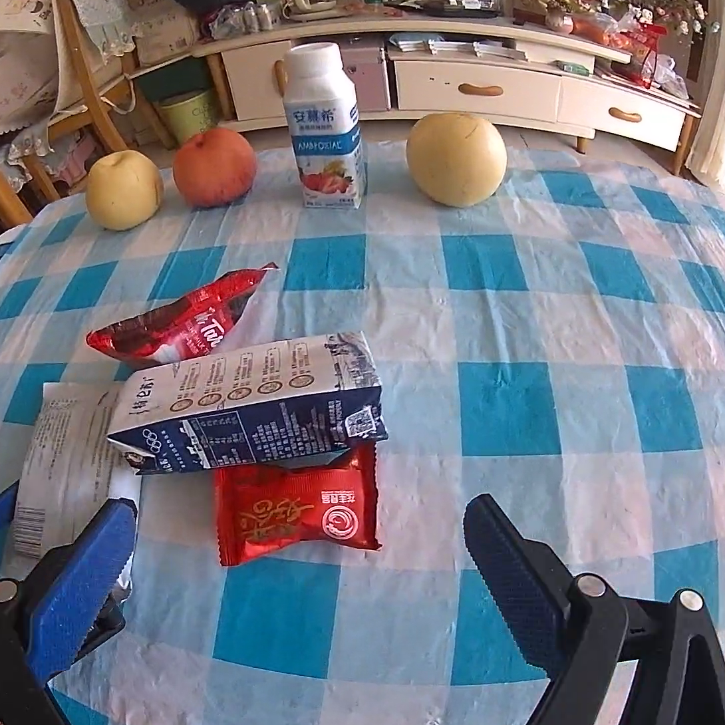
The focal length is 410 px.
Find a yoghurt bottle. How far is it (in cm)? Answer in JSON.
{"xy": [327, 128], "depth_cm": 25.0}
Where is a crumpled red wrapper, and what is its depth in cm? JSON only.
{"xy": [181, 327], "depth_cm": 22.1}
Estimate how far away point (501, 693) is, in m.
0.130
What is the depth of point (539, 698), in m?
0.123
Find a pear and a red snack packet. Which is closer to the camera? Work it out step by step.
Pear: pixel (124, 191), depth ≈ 32.0 cm
Red snack packet: pixel (297, 480), depth ≈ 18.2 cm
Compare the depths: 18.2 < 32.0
Closer: red snack packet
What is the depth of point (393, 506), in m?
0.188
